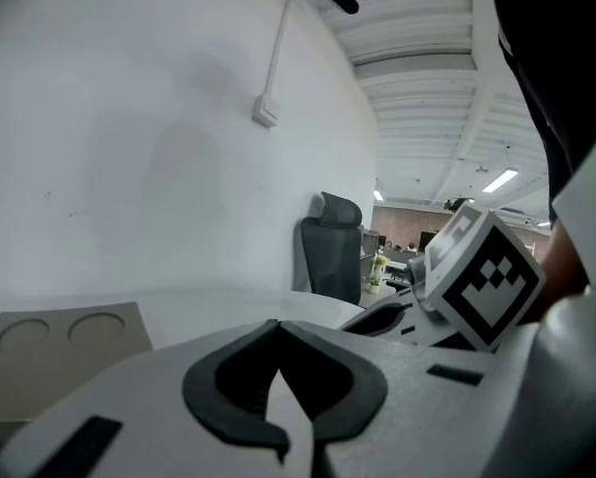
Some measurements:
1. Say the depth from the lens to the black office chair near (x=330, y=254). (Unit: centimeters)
Around 88.0 cm.
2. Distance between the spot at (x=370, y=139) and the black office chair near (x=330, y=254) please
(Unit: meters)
Around 1.783 m.
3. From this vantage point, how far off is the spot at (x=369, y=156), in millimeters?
Around 1823 mm.
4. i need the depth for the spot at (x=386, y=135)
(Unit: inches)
Around 102.8 in.
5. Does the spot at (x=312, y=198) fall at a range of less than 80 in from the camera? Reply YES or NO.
YES.
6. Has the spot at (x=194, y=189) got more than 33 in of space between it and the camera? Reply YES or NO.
NO.
